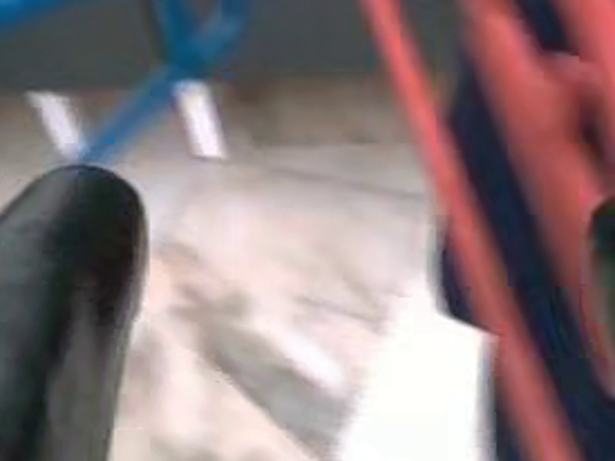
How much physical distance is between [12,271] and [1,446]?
0.056ft

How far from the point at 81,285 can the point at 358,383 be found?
89.6 cm

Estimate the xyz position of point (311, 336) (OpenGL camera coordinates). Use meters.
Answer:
(0.005, -0.114, -0.998)

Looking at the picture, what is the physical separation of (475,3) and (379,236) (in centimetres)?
92.6

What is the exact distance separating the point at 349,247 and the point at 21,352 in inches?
39.58

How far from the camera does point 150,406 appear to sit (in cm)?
97.4

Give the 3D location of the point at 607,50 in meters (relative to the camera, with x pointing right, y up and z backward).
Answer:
(0.039, 0.023, -0.117)

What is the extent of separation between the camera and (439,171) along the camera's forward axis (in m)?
0.18

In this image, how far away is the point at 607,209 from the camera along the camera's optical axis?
0.10 m

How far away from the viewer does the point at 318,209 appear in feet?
3.64

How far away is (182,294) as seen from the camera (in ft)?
3.48

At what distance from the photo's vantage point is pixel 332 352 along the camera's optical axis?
982mm

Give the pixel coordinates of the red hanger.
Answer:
[517,23]

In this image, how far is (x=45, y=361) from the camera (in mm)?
65

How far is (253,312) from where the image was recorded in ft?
3.38
